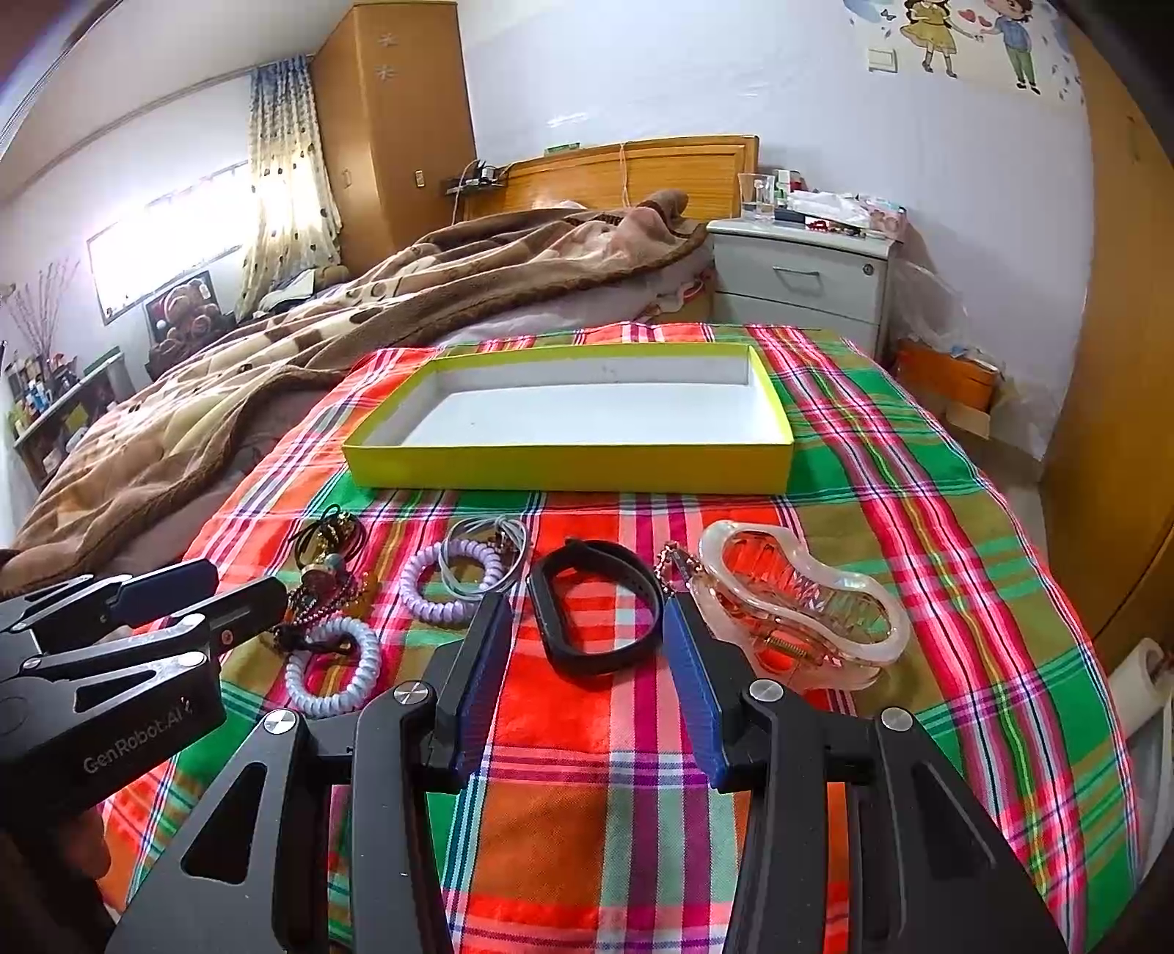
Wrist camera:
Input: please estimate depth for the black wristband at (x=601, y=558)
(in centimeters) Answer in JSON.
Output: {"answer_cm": 20}
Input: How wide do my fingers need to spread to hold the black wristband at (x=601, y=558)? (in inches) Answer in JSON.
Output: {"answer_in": 2}
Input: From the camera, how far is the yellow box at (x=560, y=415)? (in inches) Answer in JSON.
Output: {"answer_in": 13}
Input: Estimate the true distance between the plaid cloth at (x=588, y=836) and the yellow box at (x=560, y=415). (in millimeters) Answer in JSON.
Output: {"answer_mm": 273}
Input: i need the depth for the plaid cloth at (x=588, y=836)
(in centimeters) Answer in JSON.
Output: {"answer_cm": 11}
